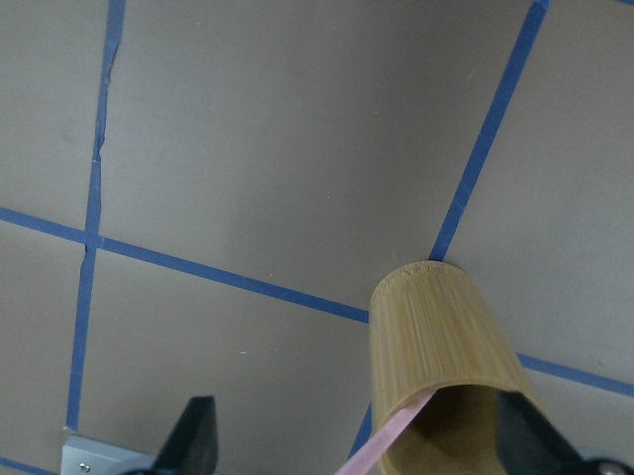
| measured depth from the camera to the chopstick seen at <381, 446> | 6.9 in |
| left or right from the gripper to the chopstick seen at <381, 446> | right |
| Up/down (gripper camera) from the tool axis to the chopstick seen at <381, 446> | down |
